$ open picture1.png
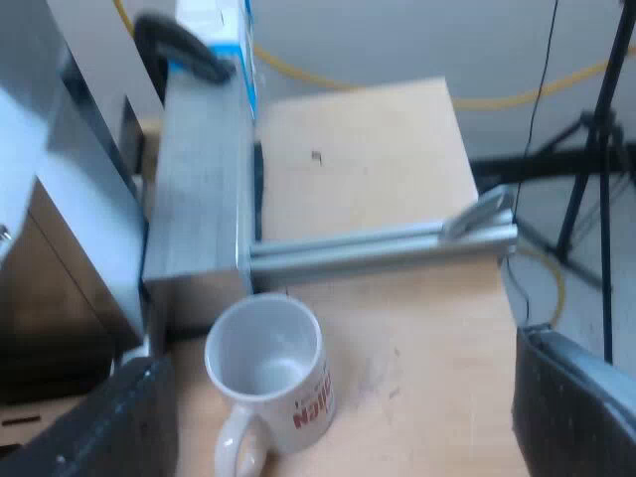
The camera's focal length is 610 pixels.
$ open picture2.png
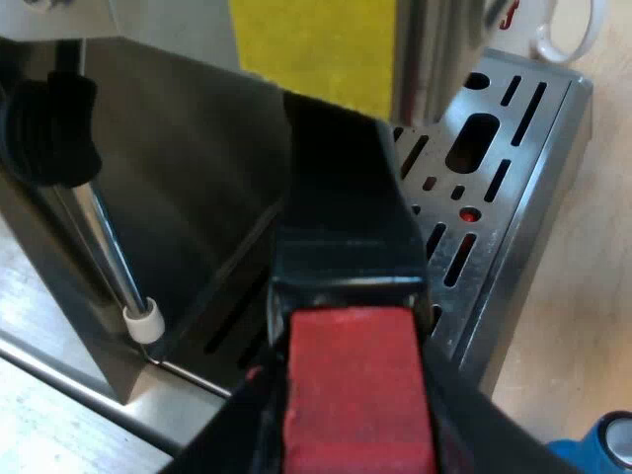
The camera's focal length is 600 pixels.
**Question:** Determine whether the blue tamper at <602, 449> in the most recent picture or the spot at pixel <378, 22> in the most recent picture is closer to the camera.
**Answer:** Looks like the spot at pixel <378, 22> in the most recent picture.

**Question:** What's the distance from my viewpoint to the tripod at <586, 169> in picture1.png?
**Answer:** 1.231 m from the camera.

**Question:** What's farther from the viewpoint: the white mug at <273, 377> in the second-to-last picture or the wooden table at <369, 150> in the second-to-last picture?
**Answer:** It would be the wooden table.

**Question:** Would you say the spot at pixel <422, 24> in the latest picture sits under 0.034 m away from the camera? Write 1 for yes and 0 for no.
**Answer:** 0

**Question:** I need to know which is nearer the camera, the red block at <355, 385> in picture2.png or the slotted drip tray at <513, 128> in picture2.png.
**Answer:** The red block is closest.

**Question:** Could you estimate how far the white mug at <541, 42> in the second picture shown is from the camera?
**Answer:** 0.470 m from the camera.

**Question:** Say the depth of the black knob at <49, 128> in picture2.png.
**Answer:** Maybe 0.151 m.

